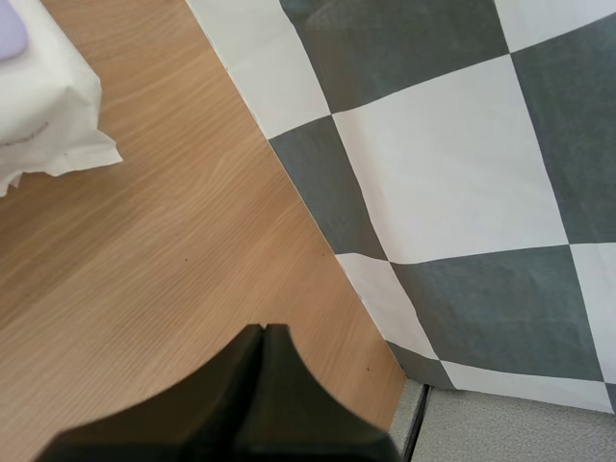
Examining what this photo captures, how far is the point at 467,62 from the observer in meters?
0.226

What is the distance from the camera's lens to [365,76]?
0.906ft

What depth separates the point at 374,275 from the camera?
425 millimetres

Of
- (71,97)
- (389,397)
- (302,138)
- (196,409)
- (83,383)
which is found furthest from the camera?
(389,397)

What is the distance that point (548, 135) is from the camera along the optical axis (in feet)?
0.762

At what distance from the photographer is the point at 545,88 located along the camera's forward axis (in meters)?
0.214

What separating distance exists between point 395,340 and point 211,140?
34.2 cm

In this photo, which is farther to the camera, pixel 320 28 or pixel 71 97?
pixel 320 28

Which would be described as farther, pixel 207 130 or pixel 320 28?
pixel 207 130

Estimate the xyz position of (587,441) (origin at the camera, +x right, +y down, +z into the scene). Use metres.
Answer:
(0.286, 0.213, 0.382)

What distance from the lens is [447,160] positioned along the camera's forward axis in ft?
0.923

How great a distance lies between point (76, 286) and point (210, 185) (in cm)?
13.2

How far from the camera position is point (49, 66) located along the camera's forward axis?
0.589 ft

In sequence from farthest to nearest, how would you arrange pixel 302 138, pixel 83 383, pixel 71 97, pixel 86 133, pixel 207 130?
pixel 302 138 > pixel 207 130 > pixel 83 383 > pixel 86 133 > pixel 71 97

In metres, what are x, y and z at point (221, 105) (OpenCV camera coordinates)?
(-0.082, -0.120, 0.345)

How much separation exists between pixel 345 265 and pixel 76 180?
0.297 m

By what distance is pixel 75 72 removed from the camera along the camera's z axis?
7.46 inches

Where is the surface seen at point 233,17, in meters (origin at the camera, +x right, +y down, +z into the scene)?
(-0.066, -0.187, 0.318)

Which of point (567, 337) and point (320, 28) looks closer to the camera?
point (320, 28)

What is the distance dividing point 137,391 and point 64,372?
5.2 centimetres

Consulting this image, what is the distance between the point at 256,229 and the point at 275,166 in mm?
74

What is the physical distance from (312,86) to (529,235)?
0.216m

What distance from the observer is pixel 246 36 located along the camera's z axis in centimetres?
32.2
